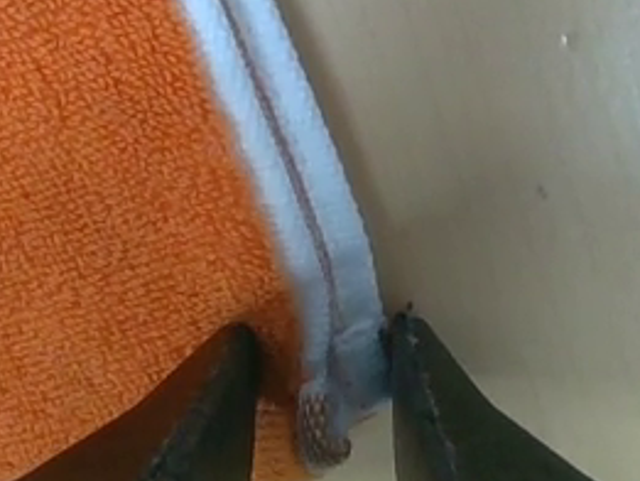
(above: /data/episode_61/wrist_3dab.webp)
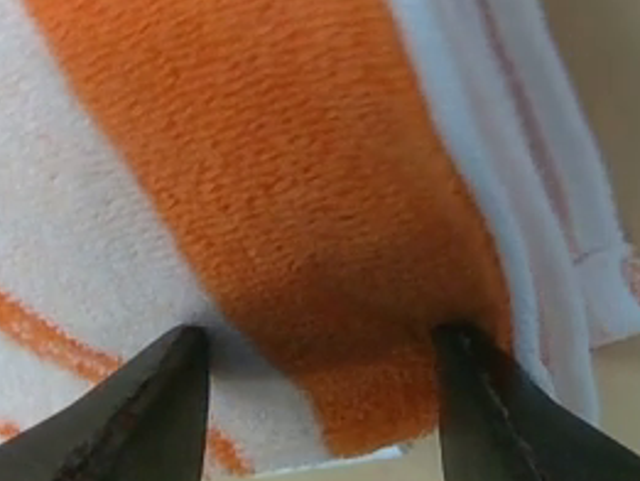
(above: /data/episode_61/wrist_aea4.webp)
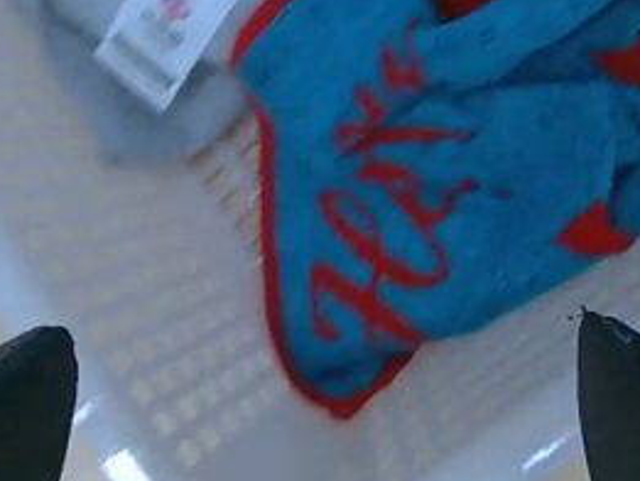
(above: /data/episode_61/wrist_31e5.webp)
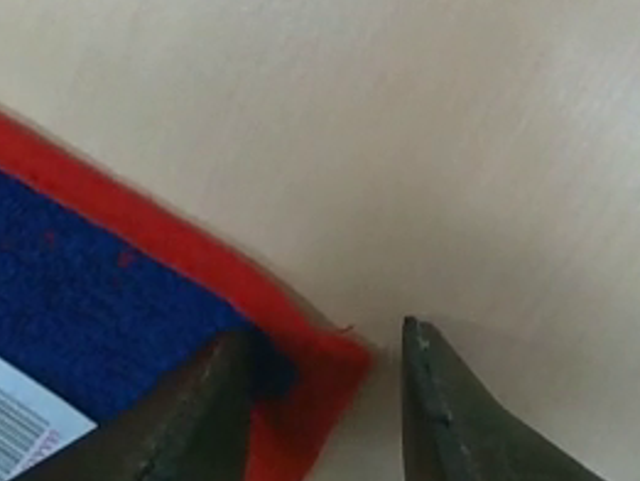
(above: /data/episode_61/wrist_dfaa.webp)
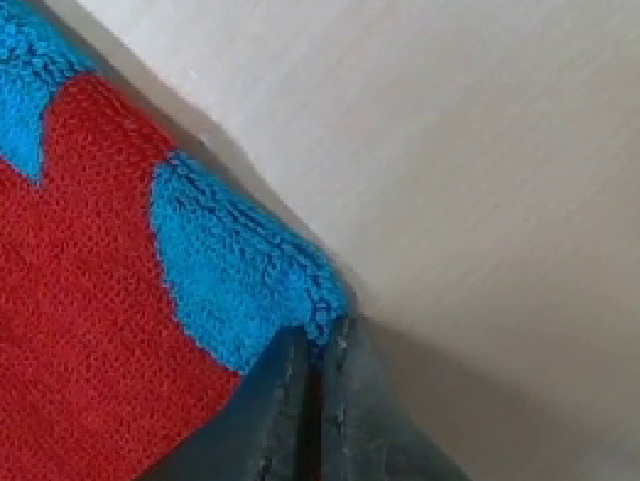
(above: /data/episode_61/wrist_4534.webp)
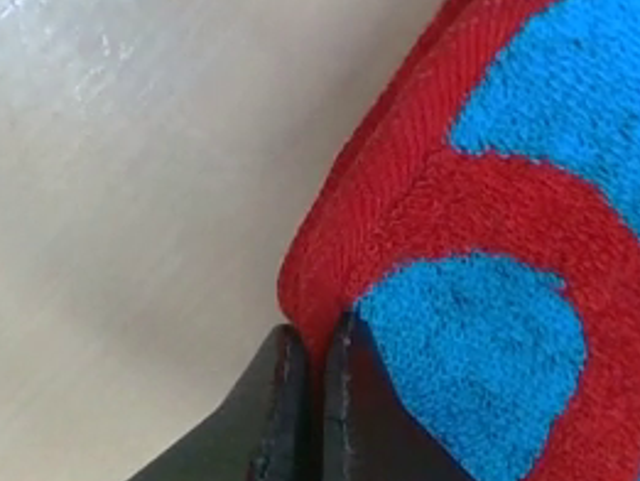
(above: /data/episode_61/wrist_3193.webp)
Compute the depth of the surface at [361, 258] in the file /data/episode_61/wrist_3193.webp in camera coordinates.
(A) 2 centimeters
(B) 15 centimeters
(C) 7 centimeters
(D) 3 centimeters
B

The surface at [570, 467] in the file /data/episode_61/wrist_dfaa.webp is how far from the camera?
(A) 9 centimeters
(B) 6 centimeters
A

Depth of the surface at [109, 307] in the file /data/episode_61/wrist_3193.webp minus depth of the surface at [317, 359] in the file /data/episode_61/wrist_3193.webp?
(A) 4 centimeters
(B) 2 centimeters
A

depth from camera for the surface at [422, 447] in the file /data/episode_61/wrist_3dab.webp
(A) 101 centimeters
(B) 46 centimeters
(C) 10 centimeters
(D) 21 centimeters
C

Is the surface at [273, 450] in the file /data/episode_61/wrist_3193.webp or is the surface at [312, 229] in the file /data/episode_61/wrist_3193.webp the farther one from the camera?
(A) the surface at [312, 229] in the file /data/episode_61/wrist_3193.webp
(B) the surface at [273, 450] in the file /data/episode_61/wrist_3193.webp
A

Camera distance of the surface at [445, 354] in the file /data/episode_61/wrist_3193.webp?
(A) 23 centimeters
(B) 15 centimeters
B

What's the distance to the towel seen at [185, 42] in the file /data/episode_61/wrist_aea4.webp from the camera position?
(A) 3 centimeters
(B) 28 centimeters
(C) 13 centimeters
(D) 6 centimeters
C

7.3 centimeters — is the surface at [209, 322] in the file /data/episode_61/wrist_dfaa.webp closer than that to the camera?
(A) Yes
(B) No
B

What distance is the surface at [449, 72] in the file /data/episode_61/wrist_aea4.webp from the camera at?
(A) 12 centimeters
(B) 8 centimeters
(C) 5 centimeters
A

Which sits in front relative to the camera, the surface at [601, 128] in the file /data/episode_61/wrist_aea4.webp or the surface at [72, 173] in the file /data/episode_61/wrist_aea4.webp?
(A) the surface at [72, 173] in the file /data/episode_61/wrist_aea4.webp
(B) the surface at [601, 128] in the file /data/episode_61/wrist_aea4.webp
B

